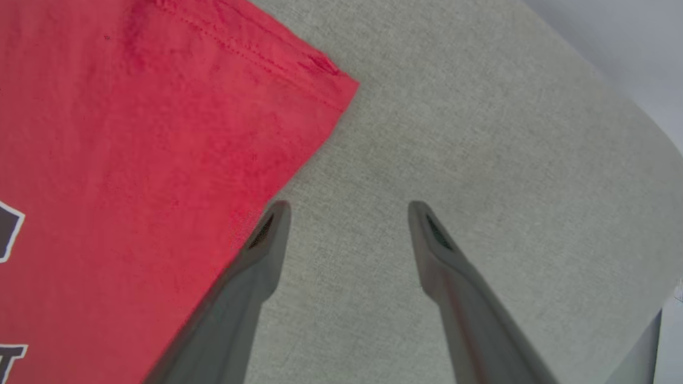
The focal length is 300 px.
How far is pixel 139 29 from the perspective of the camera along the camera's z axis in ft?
0.46

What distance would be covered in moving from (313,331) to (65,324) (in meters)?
0.15

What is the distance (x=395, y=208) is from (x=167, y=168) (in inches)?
5.06

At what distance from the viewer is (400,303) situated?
195 millimetres

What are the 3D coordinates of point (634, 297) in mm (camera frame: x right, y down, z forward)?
(253, 92, 241)

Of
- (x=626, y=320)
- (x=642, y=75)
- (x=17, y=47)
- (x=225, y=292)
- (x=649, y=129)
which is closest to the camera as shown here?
(x=225, y=292)

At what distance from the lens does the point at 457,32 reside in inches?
6.60

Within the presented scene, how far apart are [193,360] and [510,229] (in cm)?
20.0

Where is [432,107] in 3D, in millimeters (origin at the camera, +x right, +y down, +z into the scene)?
(53, -49, 172)

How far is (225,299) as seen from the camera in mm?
71

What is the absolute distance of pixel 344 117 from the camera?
6.44 inches

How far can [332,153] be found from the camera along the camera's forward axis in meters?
0.17

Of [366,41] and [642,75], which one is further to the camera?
[642,75]

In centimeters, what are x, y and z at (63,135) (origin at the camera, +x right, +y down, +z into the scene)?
(-13.7, -2.8, 14.2)

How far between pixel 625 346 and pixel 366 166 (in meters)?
0.31

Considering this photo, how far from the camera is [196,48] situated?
0.14 metres

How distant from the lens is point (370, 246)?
0.18 m

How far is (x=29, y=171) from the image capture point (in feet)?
0.47

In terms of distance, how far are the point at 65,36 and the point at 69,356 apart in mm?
182

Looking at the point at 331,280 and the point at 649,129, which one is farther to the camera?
the point at 649,129

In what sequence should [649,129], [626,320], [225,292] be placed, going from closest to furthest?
[225,292], [649,129], [626,320]

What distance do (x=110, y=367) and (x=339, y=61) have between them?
9.06 inches

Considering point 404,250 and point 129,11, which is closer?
point 129,11
